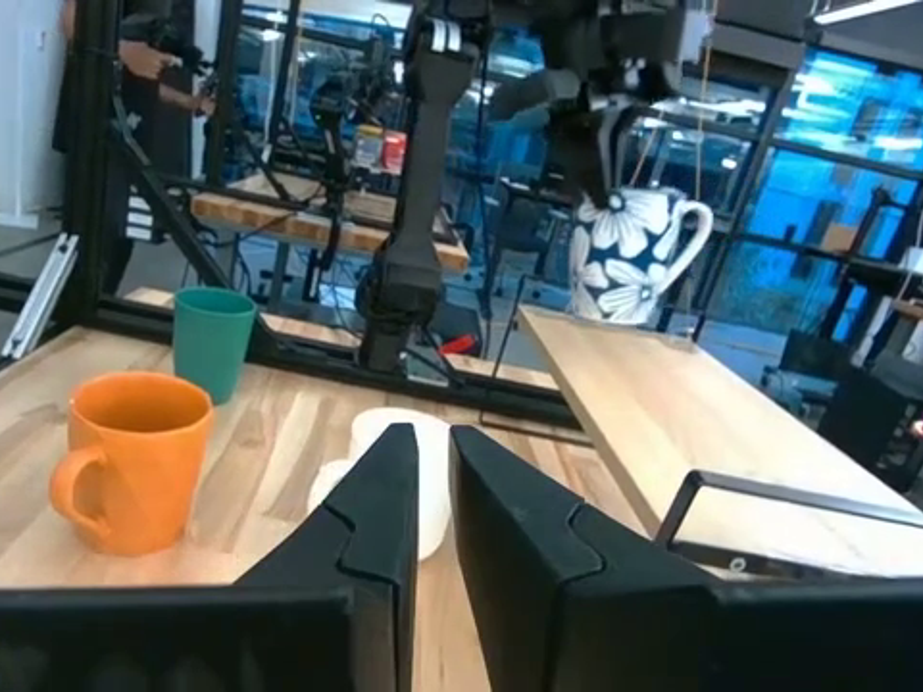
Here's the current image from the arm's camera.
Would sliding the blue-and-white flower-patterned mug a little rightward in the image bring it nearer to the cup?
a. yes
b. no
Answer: b
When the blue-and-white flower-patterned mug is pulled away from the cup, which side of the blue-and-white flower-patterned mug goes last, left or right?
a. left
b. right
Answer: a
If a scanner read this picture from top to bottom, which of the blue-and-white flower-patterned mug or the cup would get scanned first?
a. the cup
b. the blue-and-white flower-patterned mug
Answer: b
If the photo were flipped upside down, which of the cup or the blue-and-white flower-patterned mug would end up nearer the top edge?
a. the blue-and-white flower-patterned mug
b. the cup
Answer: b
